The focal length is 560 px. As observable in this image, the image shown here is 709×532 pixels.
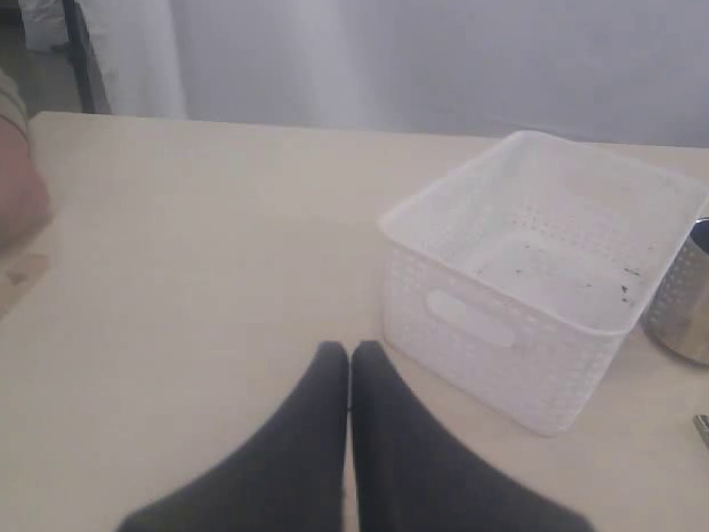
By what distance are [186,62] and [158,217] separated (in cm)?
47.1

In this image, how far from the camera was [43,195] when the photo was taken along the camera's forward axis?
46.8 centimetres

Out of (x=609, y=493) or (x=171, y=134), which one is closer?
(x=609, y=493)

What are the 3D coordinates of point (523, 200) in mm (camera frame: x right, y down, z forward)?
(152, -59, 503)

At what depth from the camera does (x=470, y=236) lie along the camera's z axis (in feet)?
1.500

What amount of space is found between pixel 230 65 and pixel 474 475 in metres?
0.890

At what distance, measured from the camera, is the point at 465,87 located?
939 mm

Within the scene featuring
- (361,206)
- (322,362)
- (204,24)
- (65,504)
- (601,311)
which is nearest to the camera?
(322,362)

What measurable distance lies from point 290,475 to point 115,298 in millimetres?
367

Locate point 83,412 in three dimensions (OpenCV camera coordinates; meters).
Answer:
(-0.151, 0.082, 0.320)

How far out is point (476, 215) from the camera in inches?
18.21

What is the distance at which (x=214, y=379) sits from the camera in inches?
13.60

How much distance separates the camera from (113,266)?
426 millimetres

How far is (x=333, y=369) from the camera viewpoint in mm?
101

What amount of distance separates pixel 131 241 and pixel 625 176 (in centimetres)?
39.3

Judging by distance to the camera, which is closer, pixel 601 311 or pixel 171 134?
pixel 601 311

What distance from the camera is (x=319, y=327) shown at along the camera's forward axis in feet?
1.270

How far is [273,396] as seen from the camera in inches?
13.26

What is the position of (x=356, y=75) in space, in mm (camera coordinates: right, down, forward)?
(4, -311, 910)

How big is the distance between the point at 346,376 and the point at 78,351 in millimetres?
310

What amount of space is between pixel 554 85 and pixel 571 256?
1.917ft

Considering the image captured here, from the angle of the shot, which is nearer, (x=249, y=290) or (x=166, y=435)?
(x=166, y=435)

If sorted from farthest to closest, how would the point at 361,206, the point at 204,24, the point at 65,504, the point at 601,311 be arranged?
1. the point at 204,24
2. the point at 361,206
3. the point at 601,311
4. the point at 65,504
